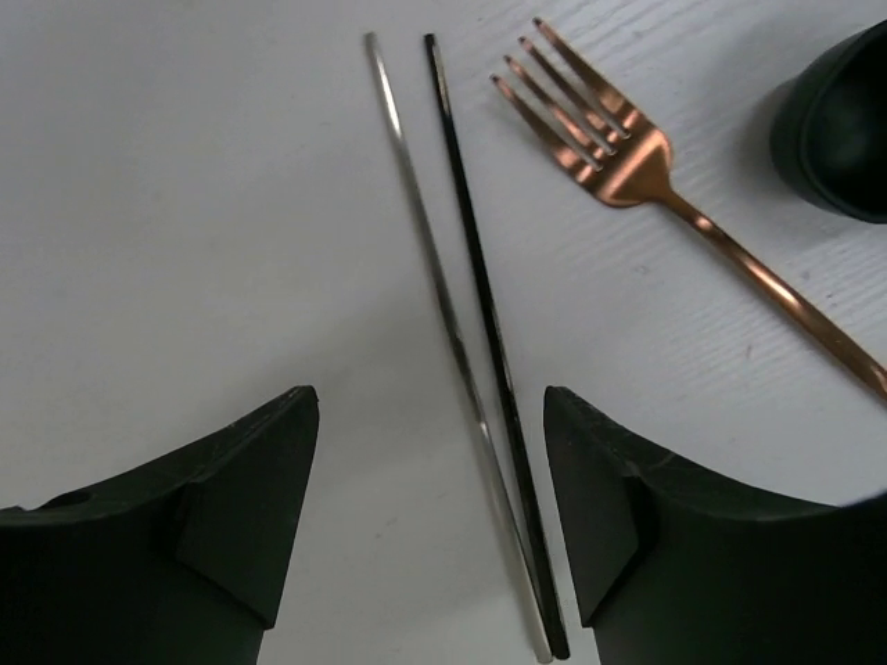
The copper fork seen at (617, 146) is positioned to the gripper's right.
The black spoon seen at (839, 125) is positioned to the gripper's right.
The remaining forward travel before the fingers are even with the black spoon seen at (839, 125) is 5.2 cm.
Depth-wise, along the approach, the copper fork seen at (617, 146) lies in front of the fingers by 6.5 cm.
